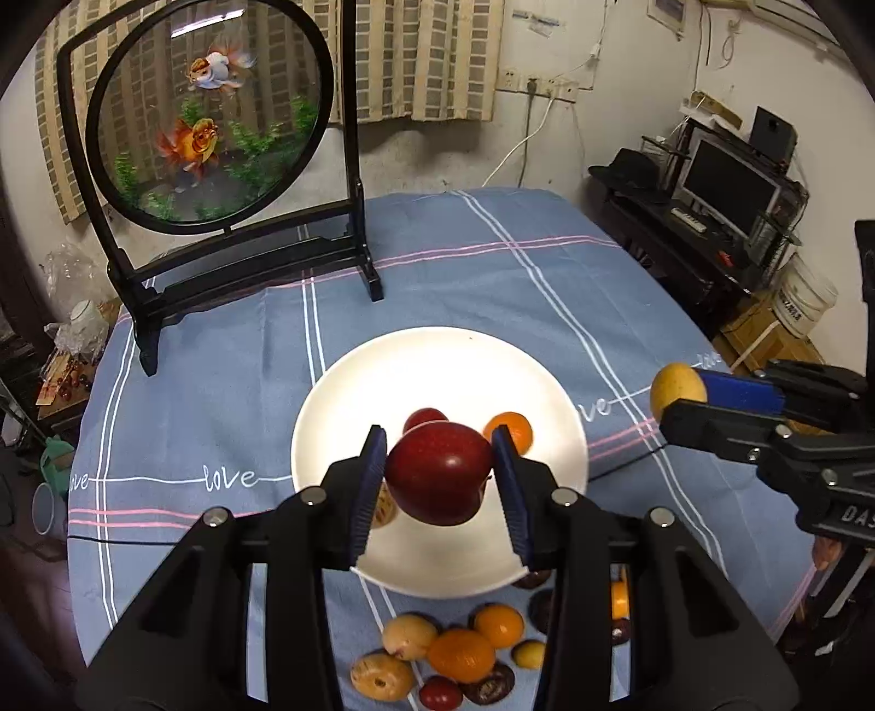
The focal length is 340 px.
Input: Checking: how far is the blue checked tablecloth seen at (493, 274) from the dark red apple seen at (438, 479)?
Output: Approx. 15.2 inches
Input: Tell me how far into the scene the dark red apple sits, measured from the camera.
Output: Approx. 4.0 inches
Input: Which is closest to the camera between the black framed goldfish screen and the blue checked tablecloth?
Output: The black framed goldfish screen
